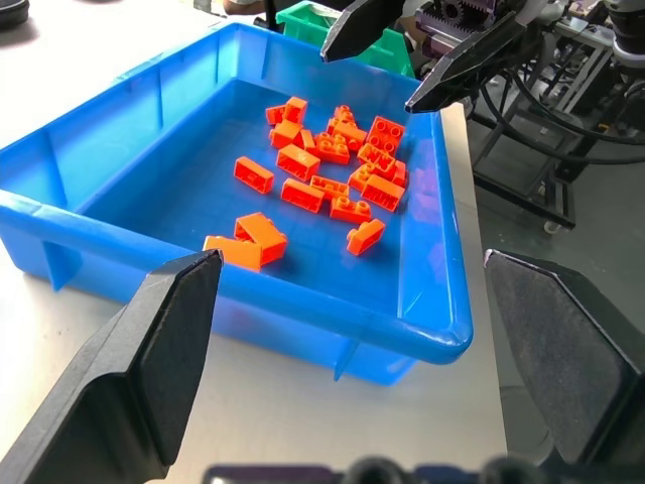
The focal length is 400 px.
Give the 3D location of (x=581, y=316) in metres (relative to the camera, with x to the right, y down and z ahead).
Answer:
(0.046, 0.013, 0.070)

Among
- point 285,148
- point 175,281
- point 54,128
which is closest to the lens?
point 175,281

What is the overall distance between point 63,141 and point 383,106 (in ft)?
1.071

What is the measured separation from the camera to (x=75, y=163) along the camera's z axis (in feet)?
0.735

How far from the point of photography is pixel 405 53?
48.1cm

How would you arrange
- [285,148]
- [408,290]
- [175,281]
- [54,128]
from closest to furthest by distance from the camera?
[175,281] → [54,128] → [408,290] → [285,148]

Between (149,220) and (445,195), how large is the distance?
0.192 metres

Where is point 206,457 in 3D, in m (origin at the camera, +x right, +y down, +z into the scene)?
(-0.050, 0.092, 0.169)

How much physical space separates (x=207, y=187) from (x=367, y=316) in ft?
0.589

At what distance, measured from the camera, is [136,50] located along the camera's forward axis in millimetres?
442

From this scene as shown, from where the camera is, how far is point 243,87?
1.450 feet

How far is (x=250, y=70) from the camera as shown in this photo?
44.4 centimetres

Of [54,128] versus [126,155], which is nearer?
[54,128]

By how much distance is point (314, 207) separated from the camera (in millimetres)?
303

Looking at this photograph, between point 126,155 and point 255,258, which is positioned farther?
point 126,155

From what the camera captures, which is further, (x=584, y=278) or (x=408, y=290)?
(x=408, y=290)

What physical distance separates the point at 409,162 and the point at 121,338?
0.356 meters

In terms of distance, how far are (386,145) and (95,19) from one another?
0.406 m

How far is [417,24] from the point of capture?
256 millimetres

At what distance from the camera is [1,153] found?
17.8 cm

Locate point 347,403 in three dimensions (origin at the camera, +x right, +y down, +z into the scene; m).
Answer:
(0.013, 0.083, 0.203)

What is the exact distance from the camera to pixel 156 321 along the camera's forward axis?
2.63 inches

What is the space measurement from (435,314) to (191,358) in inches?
5.85
